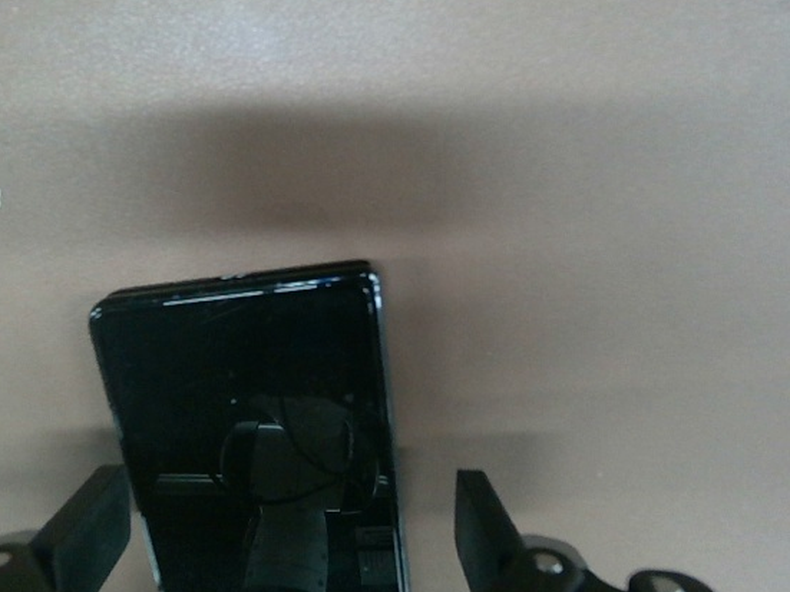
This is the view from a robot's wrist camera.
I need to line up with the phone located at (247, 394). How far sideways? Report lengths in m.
left 0.011 metres

